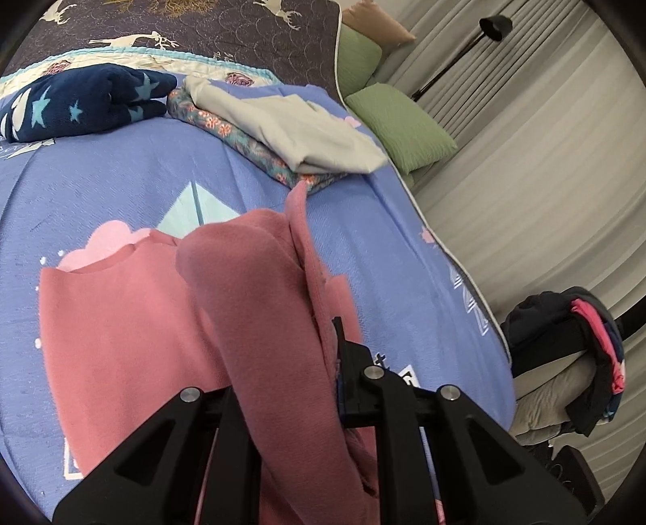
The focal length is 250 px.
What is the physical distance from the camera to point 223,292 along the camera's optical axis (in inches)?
2.95

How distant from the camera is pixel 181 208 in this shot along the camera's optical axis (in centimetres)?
17.1

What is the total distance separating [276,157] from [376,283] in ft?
0.53

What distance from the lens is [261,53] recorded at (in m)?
0.62

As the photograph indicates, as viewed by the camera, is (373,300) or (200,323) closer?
(200,323)

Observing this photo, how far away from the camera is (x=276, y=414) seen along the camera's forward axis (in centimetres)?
6.2

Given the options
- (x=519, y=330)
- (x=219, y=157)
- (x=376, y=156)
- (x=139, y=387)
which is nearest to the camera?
(x=139, y=387)

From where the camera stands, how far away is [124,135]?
0.18 meters

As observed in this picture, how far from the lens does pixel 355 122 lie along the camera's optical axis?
51.2 cm

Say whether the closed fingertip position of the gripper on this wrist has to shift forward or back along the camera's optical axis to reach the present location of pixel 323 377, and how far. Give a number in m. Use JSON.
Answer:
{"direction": "back", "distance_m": 0.056}

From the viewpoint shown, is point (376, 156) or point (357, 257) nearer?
point (357, 257)

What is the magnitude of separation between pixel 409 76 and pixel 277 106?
1.18m

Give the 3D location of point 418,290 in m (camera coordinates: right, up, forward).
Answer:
(0.117, -0.035, 0.282)

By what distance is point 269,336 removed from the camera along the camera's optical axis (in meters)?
0.07

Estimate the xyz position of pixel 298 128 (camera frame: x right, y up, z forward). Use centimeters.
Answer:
(-2.4, 14.1, 23.6)

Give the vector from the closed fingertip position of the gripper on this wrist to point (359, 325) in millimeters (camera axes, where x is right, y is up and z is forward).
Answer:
(32, -17, 66)

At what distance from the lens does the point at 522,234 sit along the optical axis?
814 millimetres

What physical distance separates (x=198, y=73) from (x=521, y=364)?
1227mm

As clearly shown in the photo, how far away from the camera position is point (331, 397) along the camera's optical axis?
72 mm

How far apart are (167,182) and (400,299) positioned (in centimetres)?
25.1

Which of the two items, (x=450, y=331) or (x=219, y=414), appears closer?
(x=219, y=414)

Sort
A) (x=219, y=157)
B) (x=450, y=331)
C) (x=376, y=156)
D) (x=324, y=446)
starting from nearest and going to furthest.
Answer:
(x=324, y=446), (x=219, y=157), (x=450, y=331), (x=376, y=156)

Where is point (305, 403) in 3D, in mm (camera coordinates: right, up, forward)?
(-5, -43, 67)

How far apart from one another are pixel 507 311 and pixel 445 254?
2.163 feet

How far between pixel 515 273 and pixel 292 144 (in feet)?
3.71

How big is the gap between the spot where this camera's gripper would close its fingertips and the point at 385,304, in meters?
0.12

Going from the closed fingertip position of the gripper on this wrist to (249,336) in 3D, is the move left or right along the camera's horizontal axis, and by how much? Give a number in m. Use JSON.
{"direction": "left", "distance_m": 0.022}
